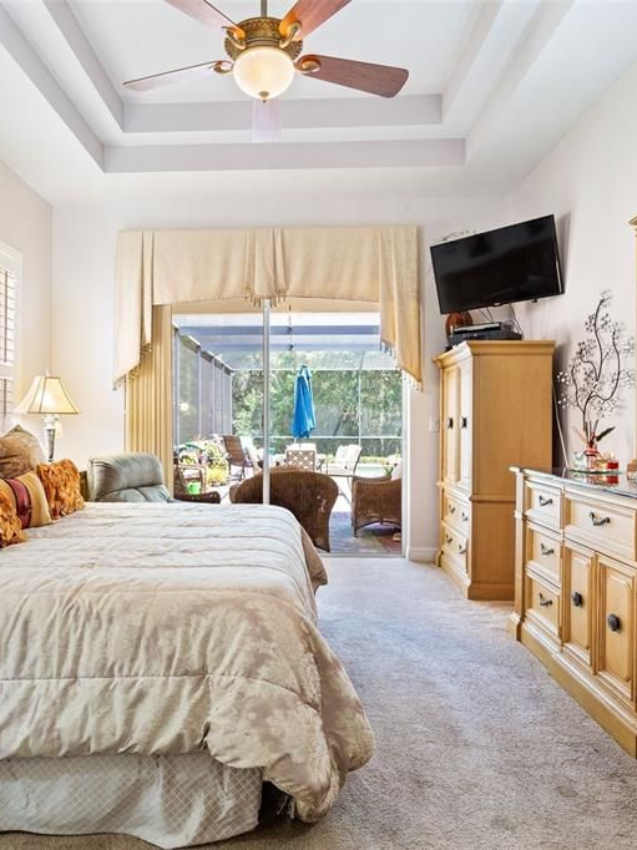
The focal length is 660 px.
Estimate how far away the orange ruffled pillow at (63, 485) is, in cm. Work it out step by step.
Edge pixels: (54, 461), (72, 513)
True size ≈ 26.8 cm
Apparent size = √((72 − 54)² + (513 − 461)²) = 55 px
Distance from the camera = focal length × true size ÷ apparent size = 660 × 26.8 ÷ 55 = 321.6 cm
